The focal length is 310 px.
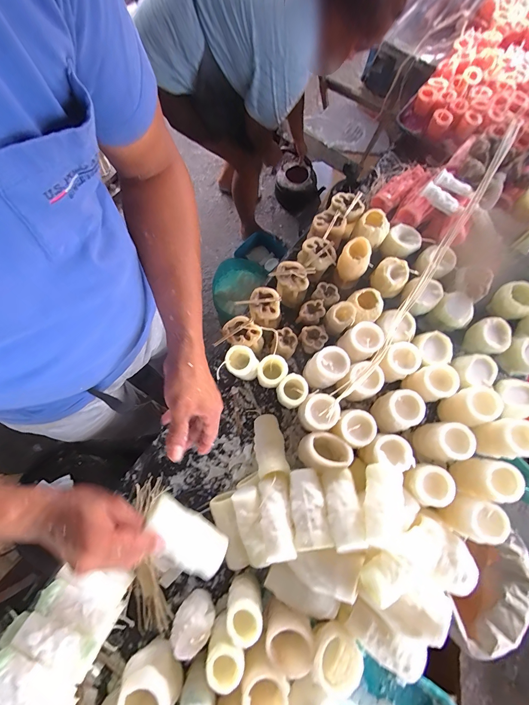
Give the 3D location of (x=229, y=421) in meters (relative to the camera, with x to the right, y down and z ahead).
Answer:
(-0.070, 0.137, 0.603)

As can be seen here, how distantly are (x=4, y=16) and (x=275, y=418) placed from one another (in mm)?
546

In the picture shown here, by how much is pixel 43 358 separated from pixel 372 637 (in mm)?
568

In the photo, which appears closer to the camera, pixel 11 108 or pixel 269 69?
pixel 11 108

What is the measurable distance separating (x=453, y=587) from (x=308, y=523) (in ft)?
0.779

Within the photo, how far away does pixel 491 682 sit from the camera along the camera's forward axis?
3.413 ft

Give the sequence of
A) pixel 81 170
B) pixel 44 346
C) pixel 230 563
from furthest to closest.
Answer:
pixel 230 563 → pixel 44 346 → pixel 81 170

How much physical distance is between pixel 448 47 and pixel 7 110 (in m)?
1.154

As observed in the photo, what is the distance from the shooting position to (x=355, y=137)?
1.417 m

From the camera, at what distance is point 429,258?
637mm

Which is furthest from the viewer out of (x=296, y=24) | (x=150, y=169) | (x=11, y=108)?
(x=296, y=24)

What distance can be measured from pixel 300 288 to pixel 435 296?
0.906 feet

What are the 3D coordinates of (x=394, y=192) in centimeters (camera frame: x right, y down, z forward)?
(30.4, -37.3, 71.2)

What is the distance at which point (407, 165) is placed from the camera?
75.1 centimetres

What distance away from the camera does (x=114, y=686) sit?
1.567 feet

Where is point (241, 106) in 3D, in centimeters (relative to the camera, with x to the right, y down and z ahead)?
(-6.6, -69.6, 86.2)

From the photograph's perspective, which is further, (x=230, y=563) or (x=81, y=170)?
(x=230, y=563)

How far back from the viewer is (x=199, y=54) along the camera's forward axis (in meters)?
0.775

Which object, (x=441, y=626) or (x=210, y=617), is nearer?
(x=441, y=626)

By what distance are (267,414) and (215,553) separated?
0.795 feet

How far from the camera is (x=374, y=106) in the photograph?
137.6 centimetres

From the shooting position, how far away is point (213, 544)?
0.411m

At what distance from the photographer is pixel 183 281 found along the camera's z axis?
14.75 inches
